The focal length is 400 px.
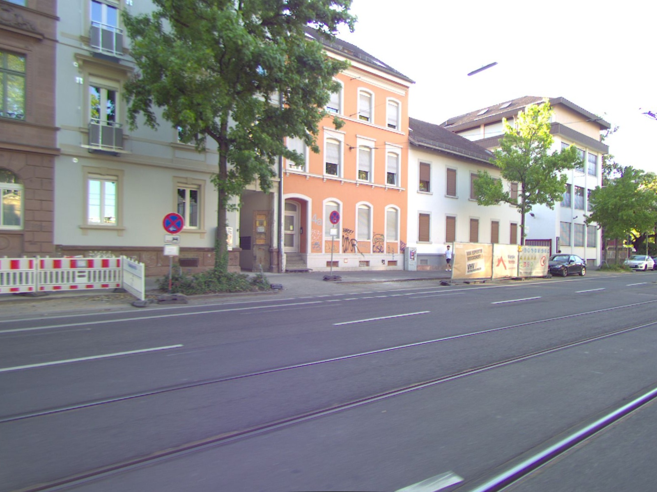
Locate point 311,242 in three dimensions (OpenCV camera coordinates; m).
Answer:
(-0.87, -0.20, 21.40)

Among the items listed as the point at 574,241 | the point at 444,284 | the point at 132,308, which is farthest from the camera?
the point at 574,241

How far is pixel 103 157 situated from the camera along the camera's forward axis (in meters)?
15.6

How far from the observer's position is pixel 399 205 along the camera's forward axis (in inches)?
1000

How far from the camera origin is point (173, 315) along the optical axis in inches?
352

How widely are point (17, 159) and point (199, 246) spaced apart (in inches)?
270

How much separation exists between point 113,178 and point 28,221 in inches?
125

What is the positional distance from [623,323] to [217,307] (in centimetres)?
929

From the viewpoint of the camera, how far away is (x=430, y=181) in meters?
27.2

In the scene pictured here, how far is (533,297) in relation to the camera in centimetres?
1275

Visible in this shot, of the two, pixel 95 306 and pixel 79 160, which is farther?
pixel 79 160

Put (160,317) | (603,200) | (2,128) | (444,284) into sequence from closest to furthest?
(160,317) → (2,128) → (444,284) → (603,200)

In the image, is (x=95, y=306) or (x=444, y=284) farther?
(x=444, y=284)

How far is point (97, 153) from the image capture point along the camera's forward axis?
50.8 feet

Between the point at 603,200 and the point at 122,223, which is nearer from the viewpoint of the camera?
the point at 122,223

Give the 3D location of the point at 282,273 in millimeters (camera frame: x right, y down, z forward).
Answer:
(-2133, 1219, 18922)

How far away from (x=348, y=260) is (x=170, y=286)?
12.1m

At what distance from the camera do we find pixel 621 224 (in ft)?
116

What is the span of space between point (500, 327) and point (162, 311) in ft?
24.4

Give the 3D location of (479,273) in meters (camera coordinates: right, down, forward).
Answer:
(7.66, 1.34, 20.23)

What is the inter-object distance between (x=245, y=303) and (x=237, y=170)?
631 cm

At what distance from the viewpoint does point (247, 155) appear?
40.3 feet

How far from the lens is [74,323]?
806 cm
